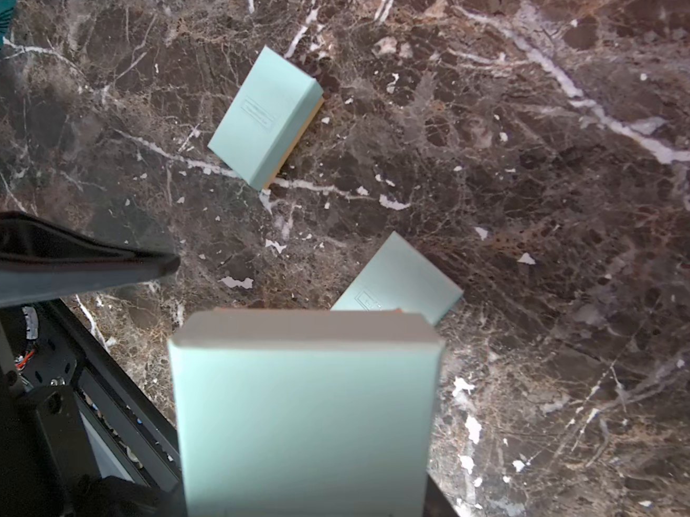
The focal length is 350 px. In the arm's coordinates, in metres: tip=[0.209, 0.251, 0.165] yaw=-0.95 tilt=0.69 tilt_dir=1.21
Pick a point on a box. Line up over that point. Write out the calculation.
Box: at (305, 392)
Going straight down, the gripper lands at: (300, 488)
Error right in the image ≈ 0.013 m
Error up in the image ≈ 0.029 m
Image right, in the arm's axes = (cos(yaw), sin(yaw)) = (cos(-0.95), sin(-0.95)) = (0.582, -0.813)
Image up, in the arm's axes = (-sin(yaw), cos(yaw)) = (0.813, 0.582)
Move = error right × image right + error up × image up = 0.013 × (0.582, -0.813) + 0.029 × (0.813, 0.582) = (0.031, 0.006) m
Goal = tip + move = (0.209, 0.251) + (0.031, 0.006) = (0.240, 0.257) m
Length of the move = √(0.031² + 0.006²) = 0.032 m
Already lined up (within 0.02 m)? 0.032 ≥ 0.02, so no
